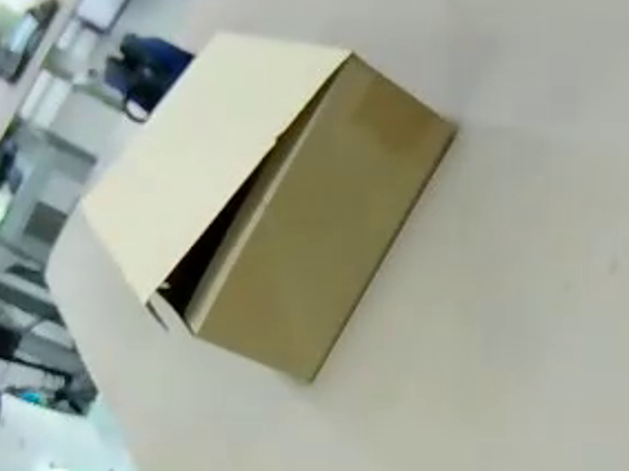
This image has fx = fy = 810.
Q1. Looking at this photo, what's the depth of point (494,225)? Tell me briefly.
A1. Roughly 0.428 m from the viewpoint.

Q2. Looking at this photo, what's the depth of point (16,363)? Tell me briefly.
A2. Roughly 2.535 m from the viewpoint.

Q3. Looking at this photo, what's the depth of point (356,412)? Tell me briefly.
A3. Roughly 0.450 m from the viewpoint.

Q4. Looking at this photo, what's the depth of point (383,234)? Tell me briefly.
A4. Roughly 0.489 m from the viewpoint.

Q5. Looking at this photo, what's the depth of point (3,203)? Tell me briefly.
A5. Roughly 2.390 m from the viewpoint.

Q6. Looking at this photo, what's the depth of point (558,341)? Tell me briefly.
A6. Roughly 0.357 m from the viewpoint.

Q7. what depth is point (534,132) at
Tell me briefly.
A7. Point (534,132) sits about 0.434 m away.

